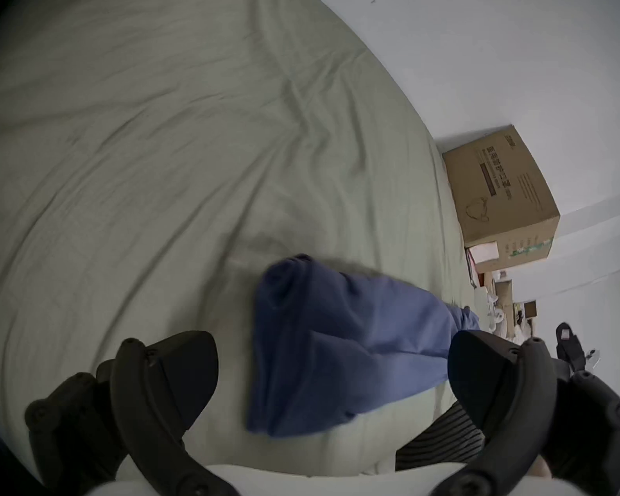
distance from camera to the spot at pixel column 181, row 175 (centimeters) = 13
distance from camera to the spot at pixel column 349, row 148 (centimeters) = 28
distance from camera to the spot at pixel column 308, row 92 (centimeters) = 24
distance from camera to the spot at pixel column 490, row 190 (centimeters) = 80
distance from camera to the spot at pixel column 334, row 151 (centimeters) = 25
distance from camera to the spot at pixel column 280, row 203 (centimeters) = 18
